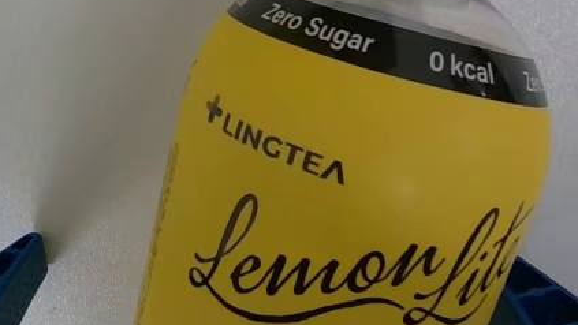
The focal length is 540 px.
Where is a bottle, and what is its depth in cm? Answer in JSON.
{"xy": [342, 195], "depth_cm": 6.9}
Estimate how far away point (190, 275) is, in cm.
8.2
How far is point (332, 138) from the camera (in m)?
0.069
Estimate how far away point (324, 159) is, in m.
0.069
